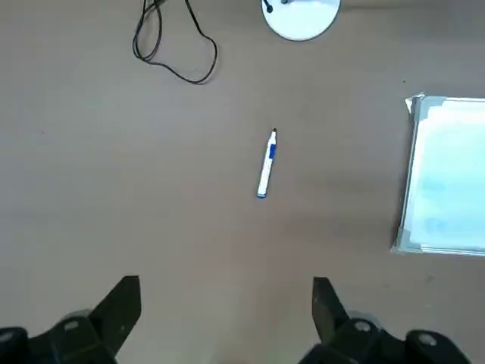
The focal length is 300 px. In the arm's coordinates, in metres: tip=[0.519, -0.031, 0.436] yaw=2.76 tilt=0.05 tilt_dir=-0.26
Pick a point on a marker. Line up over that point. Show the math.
Marker: at (266, 164)
Going straight down, the gripper lands at: (255, 182)
Gap right in the image ≈ 0.022 m
Gap up in the image ≈ 0.037 m
Image right, in the arm's axes = (cos(yaw), sin(yaw)) = (cos(2.76), sin(2.76)) = (-0.928, 0.372)
Image up, in the arm's axes = (-sin(yaw), cos(yaw)) = (-0.372, -0.928)
Move = gap right × image right + gap up × image up = 0.022 × (-0.928, 0.372) + 0.037 × (-0.372, -0.928) = (-0.034, -0.026) m
Target = tip + move = (0.519, -0.031) + (-0.034, -0.026) = (0.485, -0.057) m
Distance to move = √((-0.034)² + (-0.026)²) = 0.043 m
Lined up before moving (within 0.02 m)? 0.043 ≥ 0.02, so no
